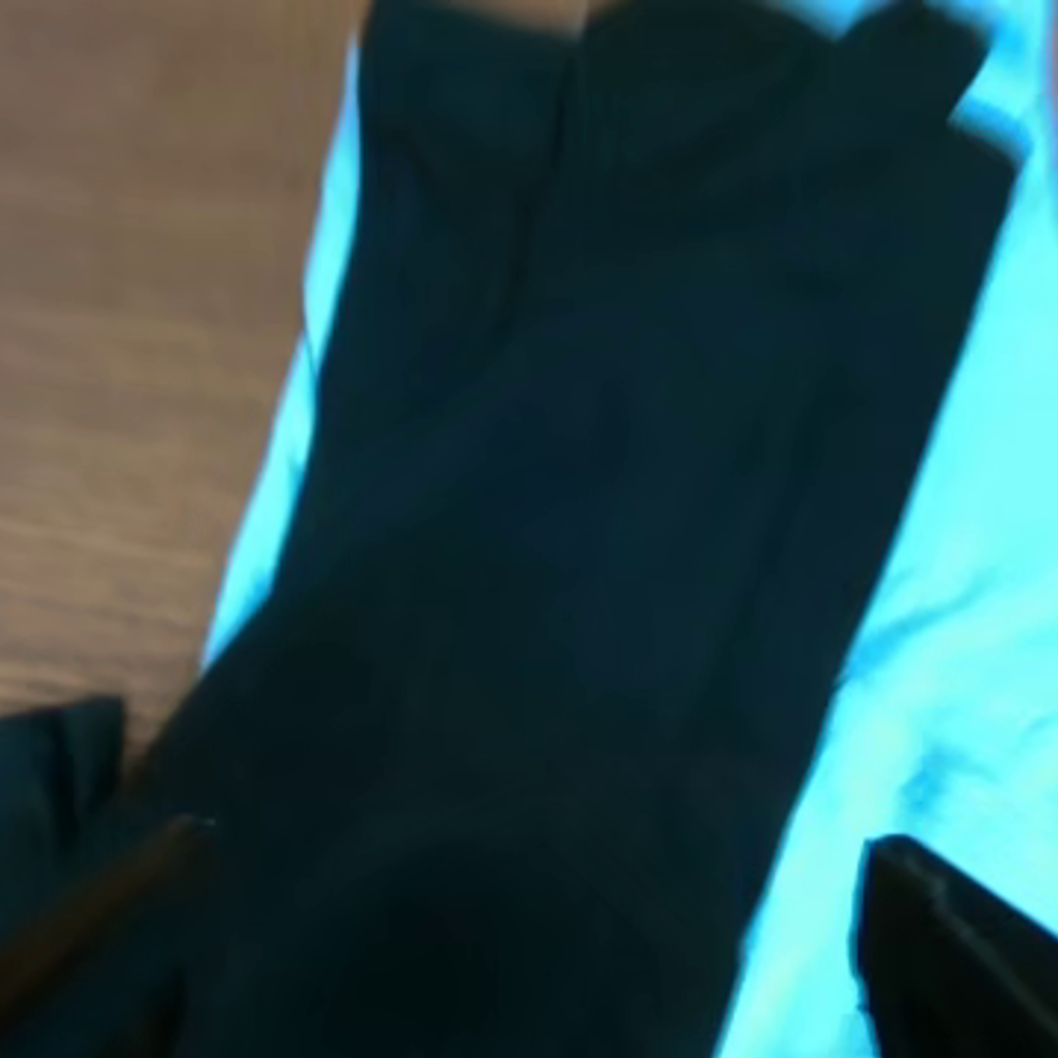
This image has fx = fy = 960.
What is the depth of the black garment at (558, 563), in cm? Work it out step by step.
Actual size ≈ 15.8 cm
Edge pixels: (308, 475), (842, 663)
Size in the image = √((842 - 308)² + (663 - 475)²) = 566 px
Depth = focal length · actual size / size in the image = 960 · 15.8 / 566 = 26.8 cm
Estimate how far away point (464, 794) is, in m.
0.25
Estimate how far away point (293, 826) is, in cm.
24.7
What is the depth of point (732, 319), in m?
0.27
